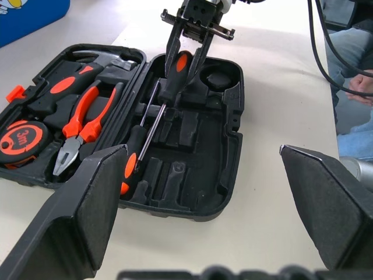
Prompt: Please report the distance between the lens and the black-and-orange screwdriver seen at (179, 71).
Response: around 30 centimeters

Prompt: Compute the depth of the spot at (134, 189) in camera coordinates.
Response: around 23 centimeters

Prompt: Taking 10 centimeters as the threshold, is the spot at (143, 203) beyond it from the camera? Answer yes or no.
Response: yes

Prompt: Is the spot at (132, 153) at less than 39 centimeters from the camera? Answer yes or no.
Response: yes

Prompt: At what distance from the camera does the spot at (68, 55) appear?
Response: around 36 centimeters

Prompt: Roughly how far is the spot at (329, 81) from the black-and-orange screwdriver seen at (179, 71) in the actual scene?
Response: around 24 centimeters

